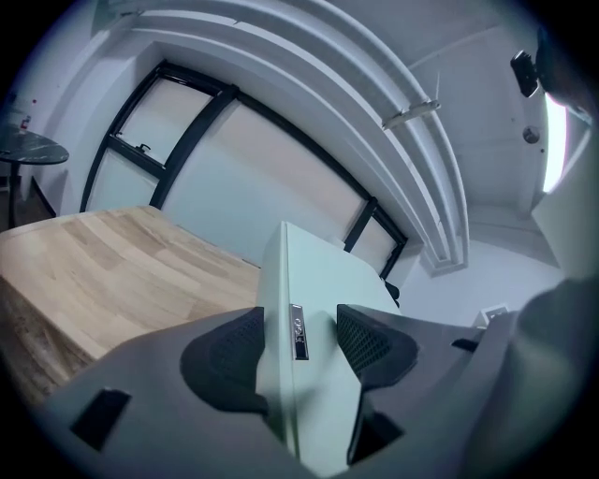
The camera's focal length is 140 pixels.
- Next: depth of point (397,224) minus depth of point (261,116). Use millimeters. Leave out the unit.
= 597
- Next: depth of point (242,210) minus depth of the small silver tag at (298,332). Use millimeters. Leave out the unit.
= 941
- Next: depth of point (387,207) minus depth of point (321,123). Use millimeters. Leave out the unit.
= 481
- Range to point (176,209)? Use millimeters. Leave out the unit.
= 854
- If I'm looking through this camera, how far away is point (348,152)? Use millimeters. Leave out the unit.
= 922
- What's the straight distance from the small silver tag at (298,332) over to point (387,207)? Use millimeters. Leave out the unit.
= 1550
